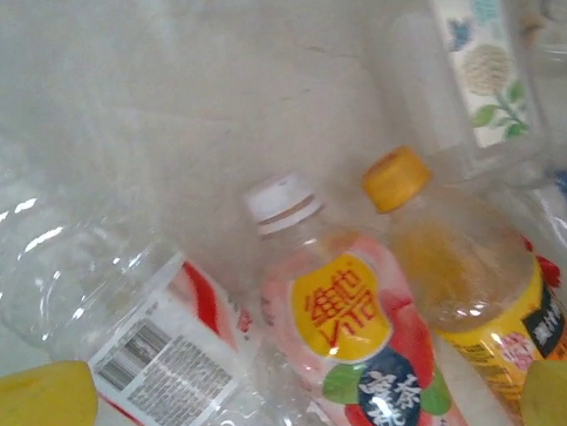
[INFO] distance between the orange juice bottle at pixel x=476, y=292 and the pink bottle at pixel x=364, y=363: 6.4 cm
[INFO] the pink bottle at pixel x=364, y=363 depth estimate: 18.4 cm
[INFO] distance from camera to the orange juice bottle at pixel x=476, y=292: 20.5 cm
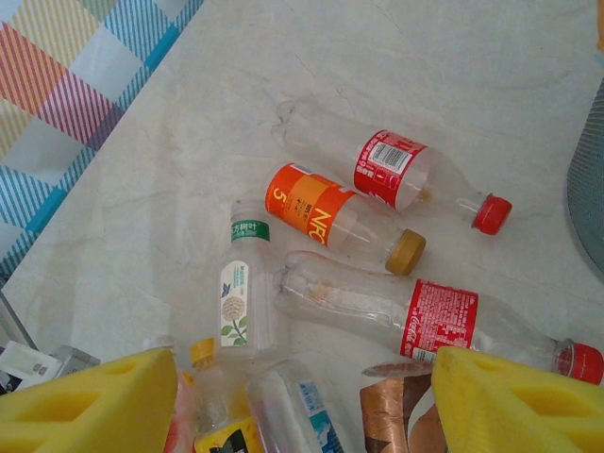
[INFO] distance between the cola bottle at pixel x=425, y=311 and the orange-label bottle at pixel x=326, y=212: 11.6 cm
[INFO] the red-label bottle at pixel x=392, y=170 depth estimate: 31.4 cm
[INFO] distance from camera to point x=277, y=146: 44.8 cm
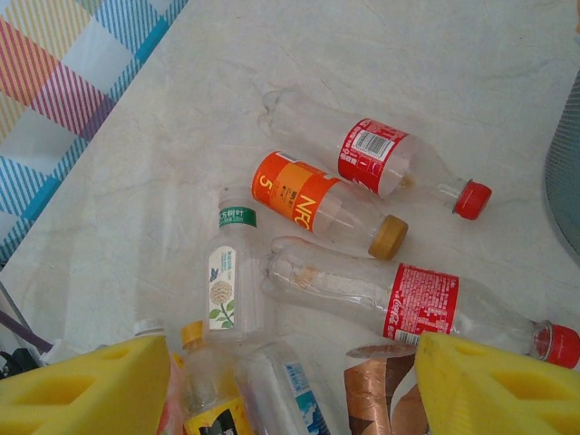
[INFO] distance between point x=109, y=164 and point x=285, y=227: 32.9 cm
[INFO] point x=109, y=164 depth estimate: 54.6 cm
[INFO] distance from camera to point x=285, y=227: 38.7 cm
